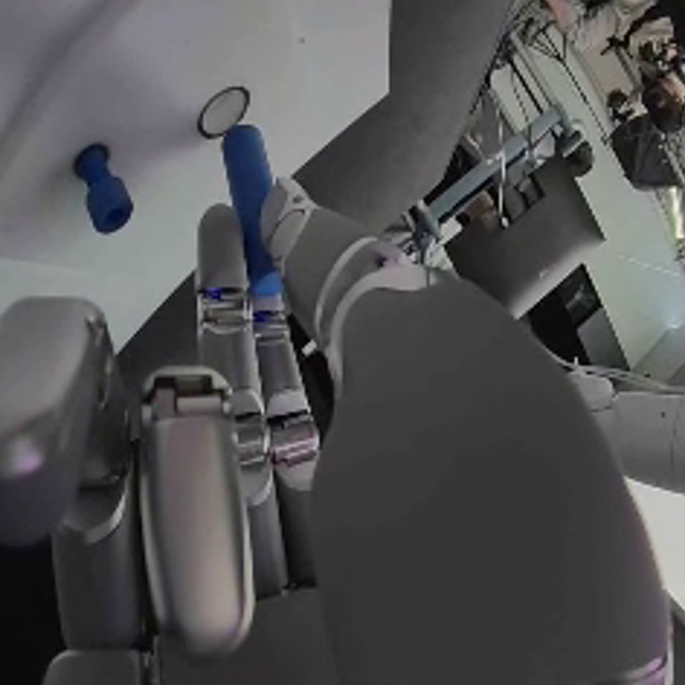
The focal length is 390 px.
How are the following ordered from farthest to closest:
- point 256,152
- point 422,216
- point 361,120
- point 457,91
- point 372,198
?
point 422,216, point 372,198, point 457,91, point 361,120, point 256,152

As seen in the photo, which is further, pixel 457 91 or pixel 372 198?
pixel 372 198

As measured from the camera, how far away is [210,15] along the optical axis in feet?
0.319

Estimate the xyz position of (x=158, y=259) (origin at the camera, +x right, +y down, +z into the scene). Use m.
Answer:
(-0.100, -0.036, 0.197)

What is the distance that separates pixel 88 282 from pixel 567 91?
12.022ft

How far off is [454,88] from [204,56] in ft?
0.859

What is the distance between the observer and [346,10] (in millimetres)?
141

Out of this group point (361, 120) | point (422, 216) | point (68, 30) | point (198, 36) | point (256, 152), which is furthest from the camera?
point (422, 216)

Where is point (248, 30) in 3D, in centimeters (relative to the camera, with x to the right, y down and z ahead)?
(-3.2, -8.4, 11.3)

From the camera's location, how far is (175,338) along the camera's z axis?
338 mm

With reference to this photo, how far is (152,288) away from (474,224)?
1.297 m

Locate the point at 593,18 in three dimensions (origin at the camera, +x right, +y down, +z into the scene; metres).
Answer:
(1.802, -1.901, 2.119)

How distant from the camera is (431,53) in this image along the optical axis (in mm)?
229

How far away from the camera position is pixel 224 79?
124 millimetres

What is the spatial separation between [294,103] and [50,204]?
11.2cm

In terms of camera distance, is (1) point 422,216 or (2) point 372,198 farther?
(1) point 422,216

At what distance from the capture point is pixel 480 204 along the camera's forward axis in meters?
1.338

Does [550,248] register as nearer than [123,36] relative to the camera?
No

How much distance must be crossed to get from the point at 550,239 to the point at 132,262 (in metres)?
1.409

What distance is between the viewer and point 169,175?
145 mm

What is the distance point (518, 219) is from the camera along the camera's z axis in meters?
1.285

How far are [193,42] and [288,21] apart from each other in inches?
1.63

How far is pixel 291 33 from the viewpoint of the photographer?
13.1 cm
